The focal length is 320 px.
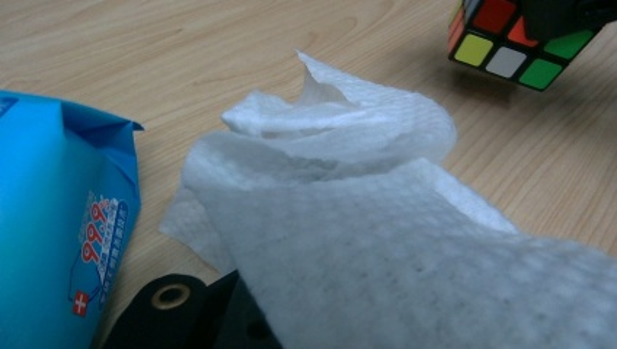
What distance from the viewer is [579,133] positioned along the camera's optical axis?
194 mm

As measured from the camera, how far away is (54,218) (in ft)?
0.278

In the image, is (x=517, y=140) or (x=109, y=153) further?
(x=517, y=140)

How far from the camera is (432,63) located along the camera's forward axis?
0.224m

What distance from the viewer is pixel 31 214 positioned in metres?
0.078

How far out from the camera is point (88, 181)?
104 millimetres

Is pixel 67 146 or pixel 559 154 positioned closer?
pixel 67 146

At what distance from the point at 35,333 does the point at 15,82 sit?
17.0 centimetres

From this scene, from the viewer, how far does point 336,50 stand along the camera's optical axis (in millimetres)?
223

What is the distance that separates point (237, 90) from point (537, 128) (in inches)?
7.29

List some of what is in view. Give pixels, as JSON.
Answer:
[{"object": "crumpled white wipe", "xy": [349, 218]}]

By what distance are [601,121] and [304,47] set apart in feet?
0.657

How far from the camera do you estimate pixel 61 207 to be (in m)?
0.088

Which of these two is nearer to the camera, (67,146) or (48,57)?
(67,146)

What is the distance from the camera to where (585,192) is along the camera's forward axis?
0.166m

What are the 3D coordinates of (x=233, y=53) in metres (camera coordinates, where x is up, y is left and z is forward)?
(0.082, 0.050, 0.212)

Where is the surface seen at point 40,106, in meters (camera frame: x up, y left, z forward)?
(0.019, 0.076, 0.089)
